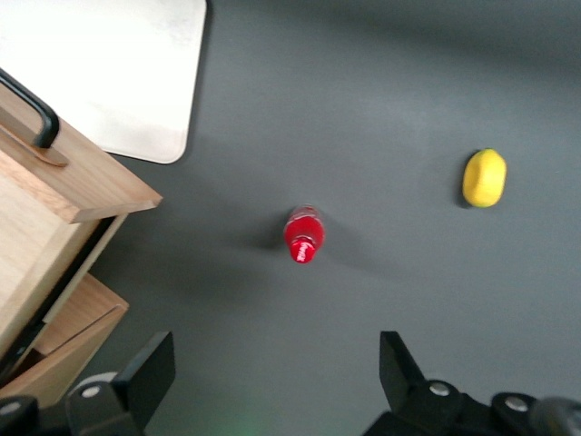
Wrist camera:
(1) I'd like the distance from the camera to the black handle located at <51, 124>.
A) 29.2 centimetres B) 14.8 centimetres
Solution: A
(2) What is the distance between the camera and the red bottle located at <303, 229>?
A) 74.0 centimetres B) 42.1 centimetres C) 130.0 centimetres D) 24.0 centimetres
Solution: B
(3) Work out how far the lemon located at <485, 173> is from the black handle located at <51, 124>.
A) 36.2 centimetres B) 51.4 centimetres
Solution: B
